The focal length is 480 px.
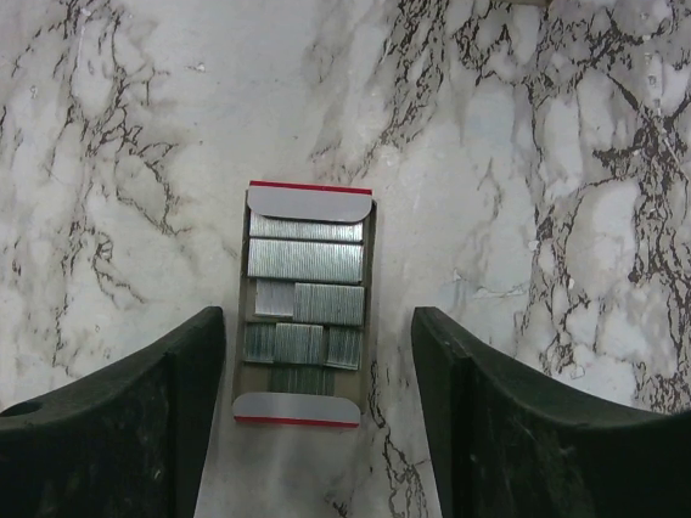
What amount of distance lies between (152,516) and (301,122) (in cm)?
11.8

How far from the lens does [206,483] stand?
0.496ft

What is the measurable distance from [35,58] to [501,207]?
6.42 inches

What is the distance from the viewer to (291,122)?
6.21 inches

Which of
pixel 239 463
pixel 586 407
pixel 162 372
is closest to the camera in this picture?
pixel 586 407

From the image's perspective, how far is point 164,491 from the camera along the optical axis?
9.3 centimetres

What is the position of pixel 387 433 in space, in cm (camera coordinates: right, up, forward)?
(1.3, -5.6, 15.3)

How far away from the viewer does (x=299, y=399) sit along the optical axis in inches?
5.92

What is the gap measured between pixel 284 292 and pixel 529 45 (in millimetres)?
117

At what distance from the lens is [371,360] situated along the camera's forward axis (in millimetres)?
155

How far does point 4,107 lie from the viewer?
156 millimetres

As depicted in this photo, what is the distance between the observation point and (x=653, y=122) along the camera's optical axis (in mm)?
160

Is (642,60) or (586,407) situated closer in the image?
(586,407)

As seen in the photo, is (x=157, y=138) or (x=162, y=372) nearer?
(x=162, y=372)

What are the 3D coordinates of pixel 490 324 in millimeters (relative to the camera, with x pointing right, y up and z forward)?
(47, -21, 156)

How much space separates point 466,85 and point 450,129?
16 millimetres

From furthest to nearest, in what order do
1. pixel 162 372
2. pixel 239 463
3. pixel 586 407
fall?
pixel 239 463, pixel 162 372, pixel 586 407

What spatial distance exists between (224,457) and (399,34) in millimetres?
150

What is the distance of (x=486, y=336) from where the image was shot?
155mm

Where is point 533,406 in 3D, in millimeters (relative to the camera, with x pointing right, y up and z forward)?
(28, -22, 72)

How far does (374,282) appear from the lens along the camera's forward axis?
0.511 feet

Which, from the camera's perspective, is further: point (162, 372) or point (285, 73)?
point (285, 73)

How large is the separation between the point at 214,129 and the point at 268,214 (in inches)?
1.41
